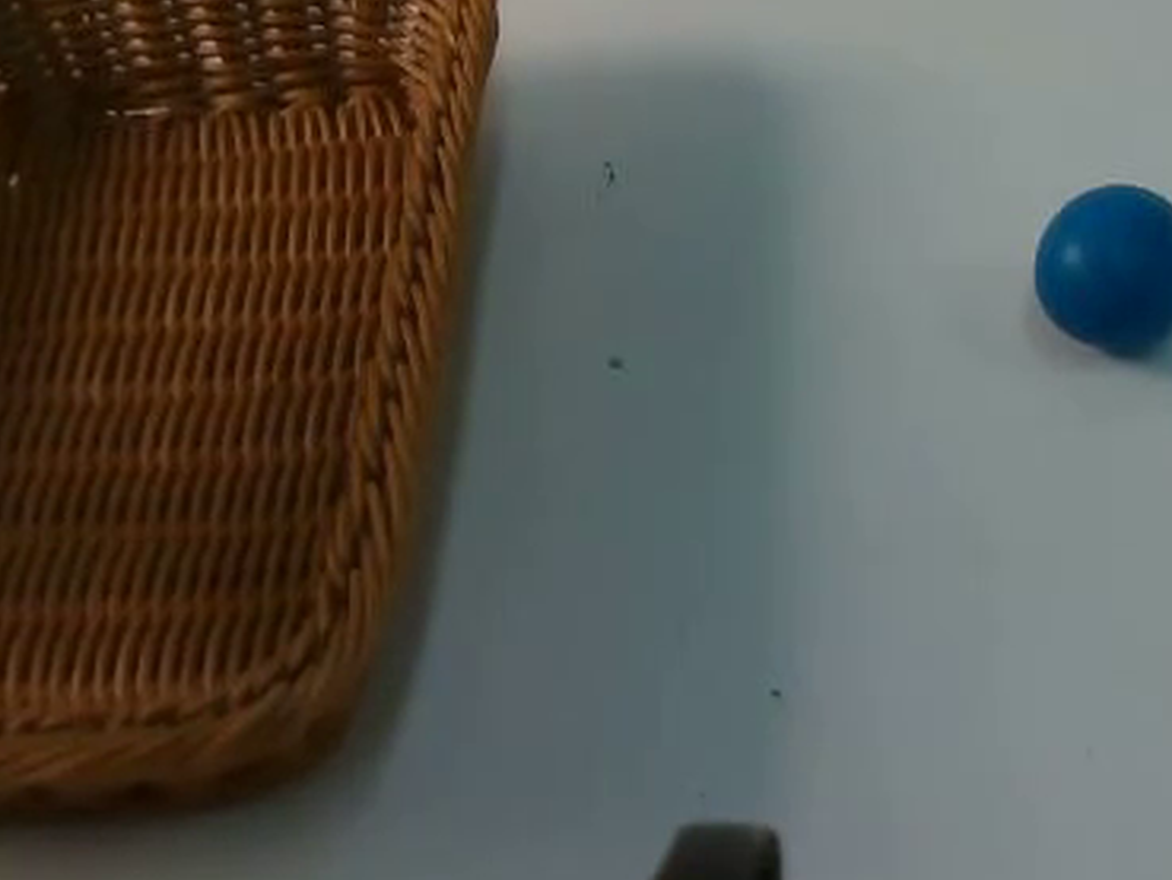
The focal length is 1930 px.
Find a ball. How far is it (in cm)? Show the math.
Position in the image: (1113, 265)
Opposite edges: (1078, 341), (1154, 191)
Apparent size = √((1154 - 1078)² + (341 - 191)²) = 168 px
True size ≈ 4.3 cm
Distance = focal length × true size / apparent size = 1930 × 4.3 / 168 = 49.4 cm
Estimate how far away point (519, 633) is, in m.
0.464
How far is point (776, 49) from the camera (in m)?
0.594
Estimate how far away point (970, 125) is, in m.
0.564
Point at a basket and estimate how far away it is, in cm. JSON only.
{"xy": [449, 46], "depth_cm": 50.8}
